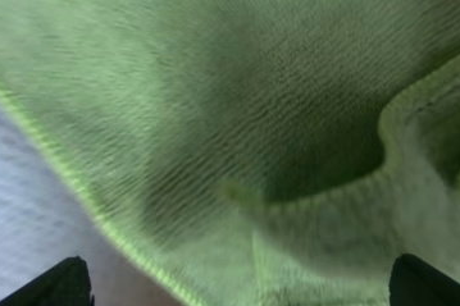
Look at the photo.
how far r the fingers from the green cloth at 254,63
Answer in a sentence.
Distance from the claw tips to the green cloth at 254,63 is estimated at 7.0 cm.
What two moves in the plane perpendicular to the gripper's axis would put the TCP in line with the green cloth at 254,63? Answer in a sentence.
The alignment correction needed for the green cloth at 254,63 in the gripper's own frame is 0.6 cm to the right and 3.7 cm up.
